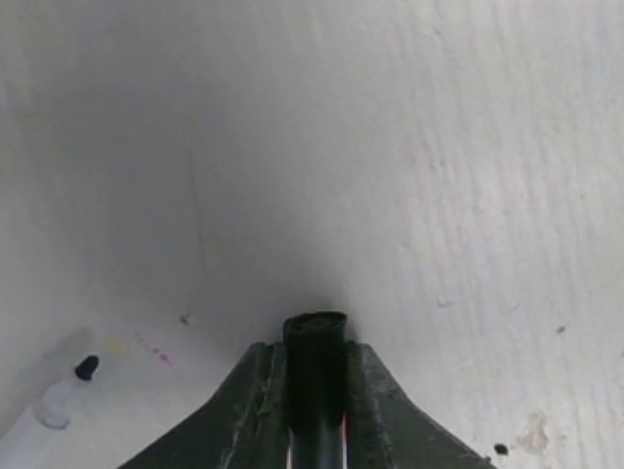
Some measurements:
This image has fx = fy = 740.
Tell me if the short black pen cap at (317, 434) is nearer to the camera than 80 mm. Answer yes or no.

no

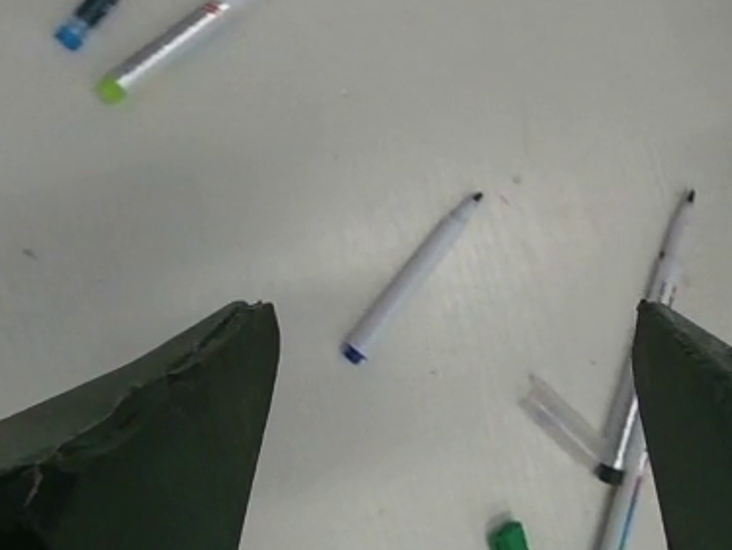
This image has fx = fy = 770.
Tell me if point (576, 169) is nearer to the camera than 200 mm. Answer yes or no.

no

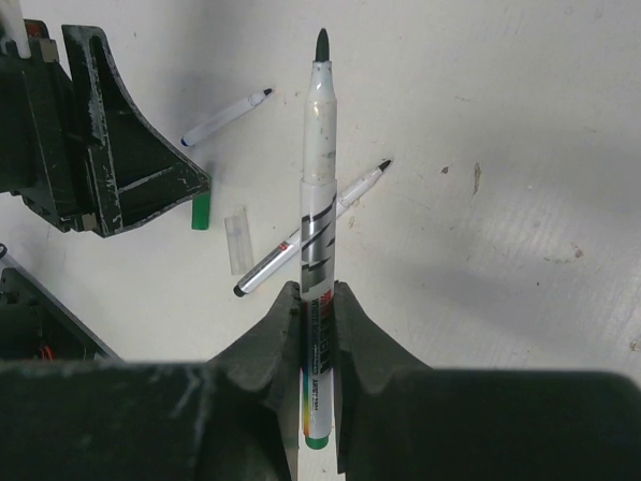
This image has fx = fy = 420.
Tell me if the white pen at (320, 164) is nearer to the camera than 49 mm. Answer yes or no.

no

